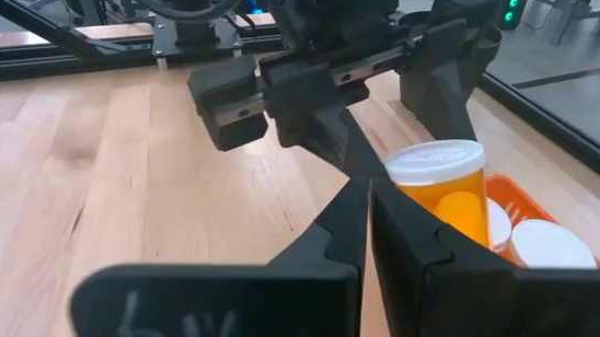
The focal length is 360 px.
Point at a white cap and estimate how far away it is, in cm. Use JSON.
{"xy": [434, 162], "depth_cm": 14.7}
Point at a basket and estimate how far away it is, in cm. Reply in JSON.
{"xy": [504, 190], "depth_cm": 27.4}
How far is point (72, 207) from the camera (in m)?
0.30
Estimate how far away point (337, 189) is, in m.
0.33
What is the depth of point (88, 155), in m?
0.35
